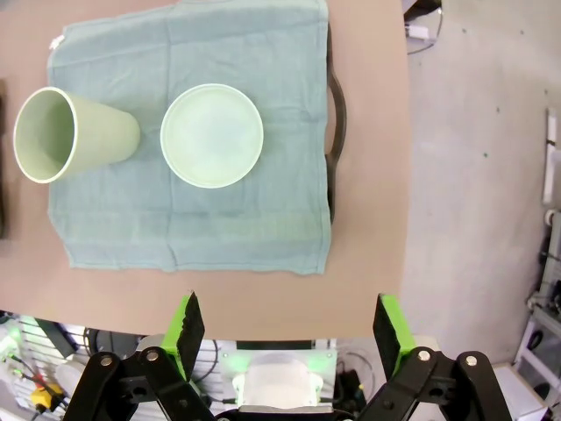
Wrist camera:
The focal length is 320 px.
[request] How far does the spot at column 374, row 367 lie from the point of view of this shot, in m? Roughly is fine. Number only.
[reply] 1.47
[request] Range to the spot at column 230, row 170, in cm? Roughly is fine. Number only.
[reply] 35
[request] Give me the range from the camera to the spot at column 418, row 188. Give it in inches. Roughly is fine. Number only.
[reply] 52
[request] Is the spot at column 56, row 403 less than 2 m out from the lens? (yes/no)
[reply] Yes
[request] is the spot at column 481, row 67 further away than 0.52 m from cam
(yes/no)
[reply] Yes
